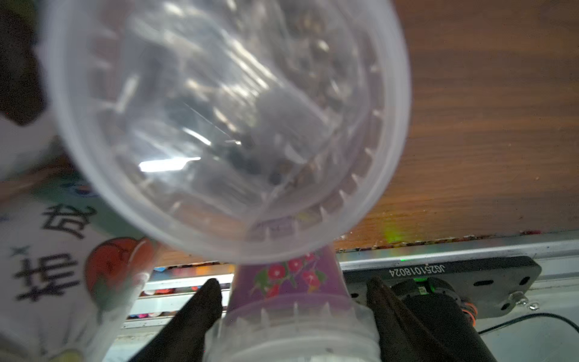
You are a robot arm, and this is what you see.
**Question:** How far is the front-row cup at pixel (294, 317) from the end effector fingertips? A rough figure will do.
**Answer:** around 3 centimeters

